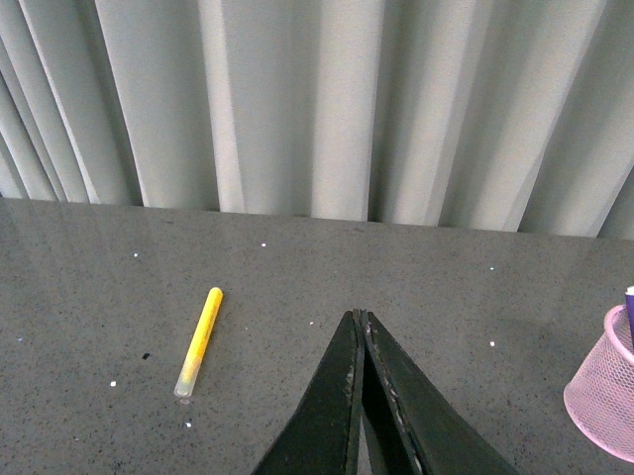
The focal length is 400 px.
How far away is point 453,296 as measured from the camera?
0.480 meters

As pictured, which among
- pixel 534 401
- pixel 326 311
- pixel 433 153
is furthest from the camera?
pixel 433 153

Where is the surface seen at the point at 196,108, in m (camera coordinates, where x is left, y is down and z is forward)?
(0.171, -0.192, 0.561)

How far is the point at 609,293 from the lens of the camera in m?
0.501

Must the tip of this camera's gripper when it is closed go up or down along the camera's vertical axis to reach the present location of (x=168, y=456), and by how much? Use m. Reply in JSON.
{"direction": "down", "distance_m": 0.143}

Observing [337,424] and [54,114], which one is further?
[54,114]

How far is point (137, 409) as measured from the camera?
334 millimetres

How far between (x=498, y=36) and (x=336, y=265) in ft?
1.172

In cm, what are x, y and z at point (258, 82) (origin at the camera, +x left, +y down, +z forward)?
(7.5, -20.6, 50.5)

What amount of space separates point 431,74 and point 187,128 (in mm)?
342

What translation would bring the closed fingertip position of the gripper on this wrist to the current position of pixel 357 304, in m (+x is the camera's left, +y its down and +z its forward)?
(-0.038, 0.049, 0.358)

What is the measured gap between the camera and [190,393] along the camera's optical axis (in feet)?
1.144

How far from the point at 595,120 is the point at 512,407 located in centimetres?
42.9

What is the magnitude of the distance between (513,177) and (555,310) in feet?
0.662

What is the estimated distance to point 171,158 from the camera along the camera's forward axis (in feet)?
1.909

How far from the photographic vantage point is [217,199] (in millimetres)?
679

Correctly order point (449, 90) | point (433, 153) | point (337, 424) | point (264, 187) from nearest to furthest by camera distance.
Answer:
point (337, 424), point (449, 90), point (433, 153), point (264, 187)

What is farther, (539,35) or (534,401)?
(539,35)

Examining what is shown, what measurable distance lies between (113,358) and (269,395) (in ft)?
0.519

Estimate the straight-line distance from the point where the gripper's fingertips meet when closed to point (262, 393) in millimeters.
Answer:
281

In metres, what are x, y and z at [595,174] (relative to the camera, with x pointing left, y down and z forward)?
(-0.405, -0.100, 0.569)

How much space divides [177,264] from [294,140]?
0.240 metres

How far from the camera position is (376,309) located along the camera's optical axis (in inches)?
17.89

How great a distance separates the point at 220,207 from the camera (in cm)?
64.0

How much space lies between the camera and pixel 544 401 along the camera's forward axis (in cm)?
36.1

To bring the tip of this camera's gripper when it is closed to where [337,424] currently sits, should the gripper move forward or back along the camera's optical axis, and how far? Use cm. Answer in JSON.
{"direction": "back", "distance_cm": 3.9}
